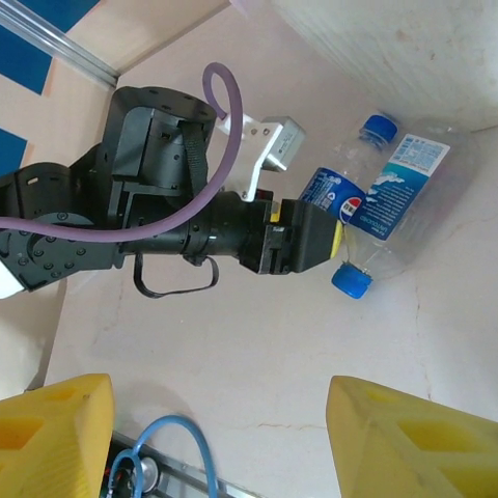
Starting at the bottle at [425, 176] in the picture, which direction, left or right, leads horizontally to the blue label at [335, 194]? left
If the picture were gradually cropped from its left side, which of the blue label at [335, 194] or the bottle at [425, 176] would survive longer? the bottle
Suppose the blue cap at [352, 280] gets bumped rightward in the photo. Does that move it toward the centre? no
